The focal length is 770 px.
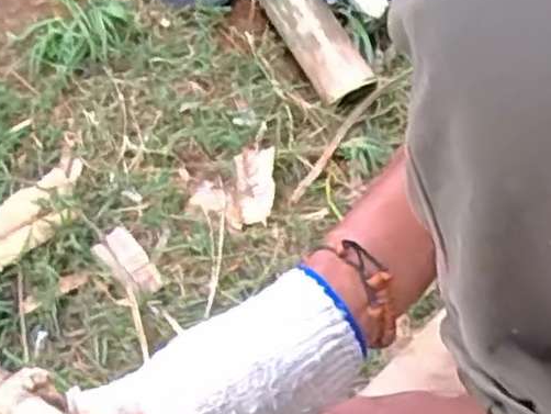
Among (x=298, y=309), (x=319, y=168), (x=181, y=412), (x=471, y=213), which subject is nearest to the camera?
(x=471, y=213)

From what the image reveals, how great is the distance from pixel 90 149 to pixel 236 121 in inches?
6.08

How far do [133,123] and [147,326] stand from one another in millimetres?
203

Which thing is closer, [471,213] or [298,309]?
[471,213]

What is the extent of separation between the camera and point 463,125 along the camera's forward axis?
0.21 metres

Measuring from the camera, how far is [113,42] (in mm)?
751

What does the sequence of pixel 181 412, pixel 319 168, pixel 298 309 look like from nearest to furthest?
1. pixel 181 412
2. pixel 298 309
3. pixel 319 168

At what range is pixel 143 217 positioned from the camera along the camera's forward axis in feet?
2.31

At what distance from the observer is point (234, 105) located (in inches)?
30.70

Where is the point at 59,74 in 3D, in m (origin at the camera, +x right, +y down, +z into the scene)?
(-0.208, -0.129, 0.718)

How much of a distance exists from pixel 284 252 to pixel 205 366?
35.1 centimetres

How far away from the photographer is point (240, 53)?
0.80 metres

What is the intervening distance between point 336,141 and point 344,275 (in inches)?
15.65

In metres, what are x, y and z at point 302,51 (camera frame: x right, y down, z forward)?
(0.027, -0.161, 0.802)

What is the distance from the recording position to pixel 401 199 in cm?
43.4

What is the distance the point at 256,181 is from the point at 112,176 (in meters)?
0.14

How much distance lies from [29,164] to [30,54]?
4.61 inches

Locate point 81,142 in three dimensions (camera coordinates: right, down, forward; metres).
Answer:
(-0.181, -0.060, 0.700)

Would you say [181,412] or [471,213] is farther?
[181,412]

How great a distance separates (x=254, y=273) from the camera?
69.4cm

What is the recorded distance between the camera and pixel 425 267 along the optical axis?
435 millimetres

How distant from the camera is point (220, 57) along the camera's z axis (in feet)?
2.58

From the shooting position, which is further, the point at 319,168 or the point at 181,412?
the point at 319,168
